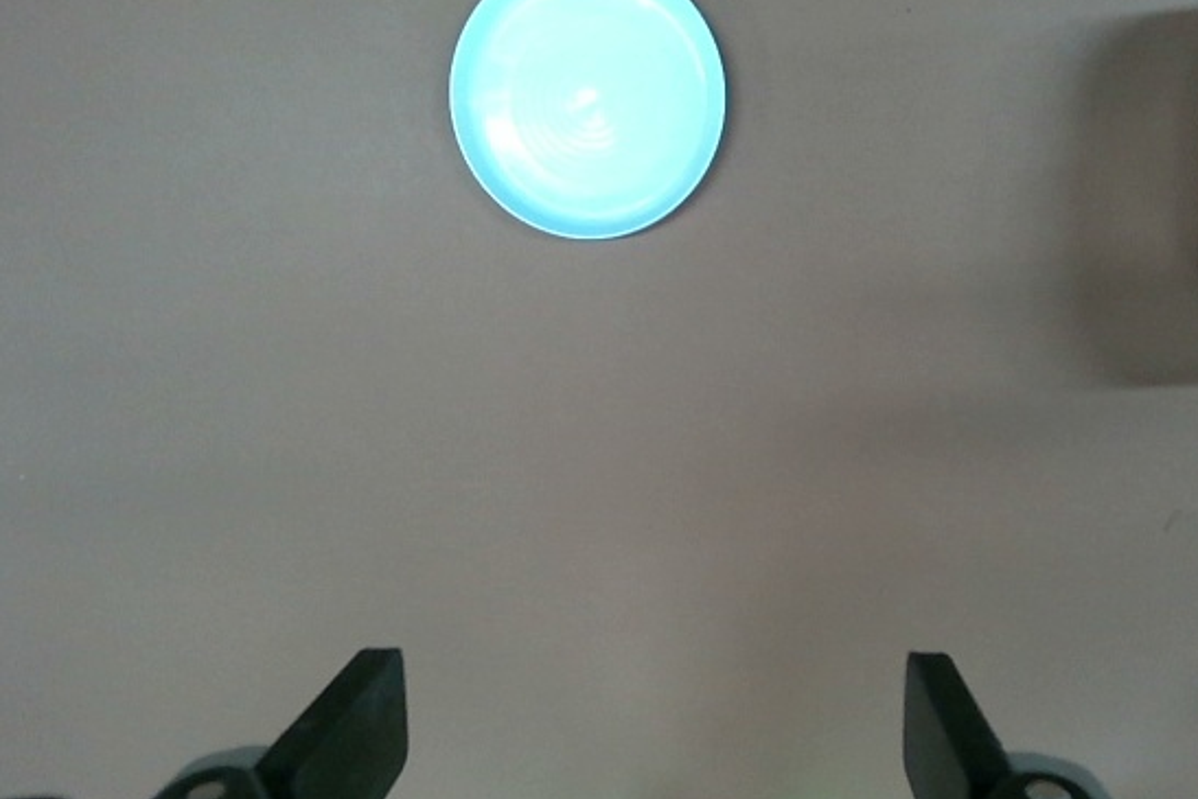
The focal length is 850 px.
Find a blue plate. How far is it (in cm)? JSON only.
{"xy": [585, 84], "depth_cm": 57.4}
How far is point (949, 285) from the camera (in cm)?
60.6
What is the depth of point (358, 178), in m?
0.60
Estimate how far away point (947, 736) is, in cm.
12.2
